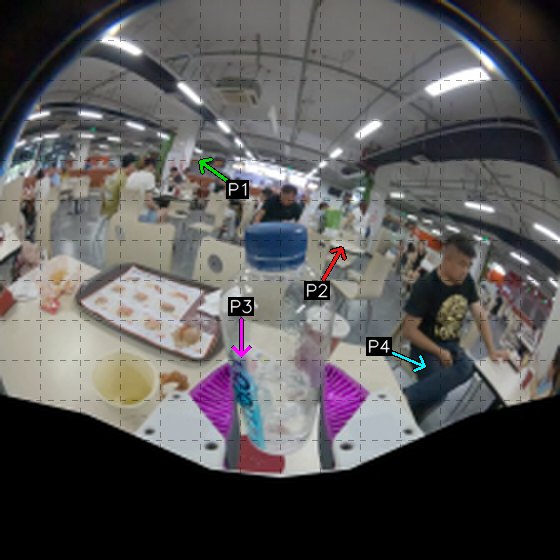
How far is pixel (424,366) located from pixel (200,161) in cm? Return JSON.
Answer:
{"answer_cm": 794.6}
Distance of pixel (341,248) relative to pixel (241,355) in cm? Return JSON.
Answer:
{"answer_cm": 206.2}
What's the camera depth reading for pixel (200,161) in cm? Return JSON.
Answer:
{"answer_cm": 639.8}
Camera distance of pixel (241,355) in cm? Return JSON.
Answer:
{"answer_cm": 9.1}
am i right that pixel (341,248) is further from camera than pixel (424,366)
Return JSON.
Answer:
{"answer": true}
